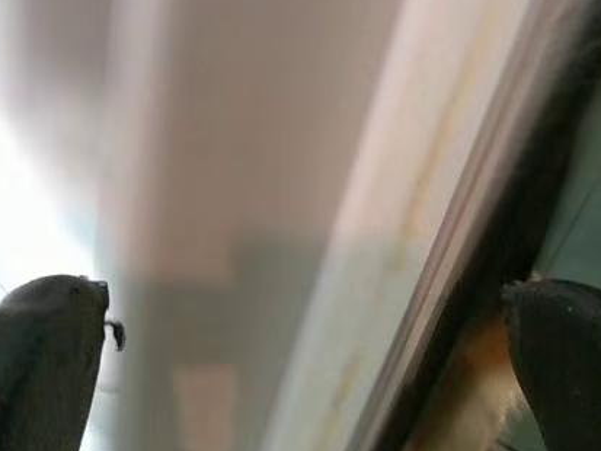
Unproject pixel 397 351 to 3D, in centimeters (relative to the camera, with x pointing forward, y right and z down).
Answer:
(17.0, 2.8, 3.6)

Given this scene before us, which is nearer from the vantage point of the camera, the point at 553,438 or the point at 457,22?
the point at 553,438

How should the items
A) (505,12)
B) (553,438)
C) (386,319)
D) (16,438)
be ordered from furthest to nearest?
(386,319)
(505,12)
(553,438)
(16,438)

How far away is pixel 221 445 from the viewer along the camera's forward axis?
7.62 inches

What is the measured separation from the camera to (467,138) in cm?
14.2

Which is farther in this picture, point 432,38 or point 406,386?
point 406,386

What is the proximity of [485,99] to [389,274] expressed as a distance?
53 millimetres

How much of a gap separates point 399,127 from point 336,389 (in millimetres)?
84

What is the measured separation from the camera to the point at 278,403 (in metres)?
0.195

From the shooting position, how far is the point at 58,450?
0.253ft

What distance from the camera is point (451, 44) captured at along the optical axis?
0.457 feet

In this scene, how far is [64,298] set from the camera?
8.1 centimetres

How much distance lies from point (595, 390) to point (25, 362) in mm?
72

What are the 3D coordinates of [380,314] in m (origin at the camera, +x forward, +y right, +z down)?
(0.169, 0.023, 0.026)

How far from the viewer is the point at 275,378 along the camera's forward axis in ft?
0.617

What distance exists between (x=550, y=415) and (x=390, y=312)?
0.078 meters

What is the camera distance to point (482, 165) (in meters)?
0.144

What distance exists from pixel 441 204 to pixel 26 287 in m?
0.101

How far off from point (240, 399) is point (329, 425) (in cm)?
3.2

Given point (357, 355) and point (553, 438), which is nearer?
point (553, 438)

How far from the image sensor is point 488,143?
5.58 inches

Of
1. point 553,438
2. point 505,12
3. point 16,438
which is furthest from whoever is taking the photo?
point 505,12

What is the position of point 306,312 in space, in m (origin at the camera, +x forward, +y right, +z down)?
(0.179, 0.002, 0.026)
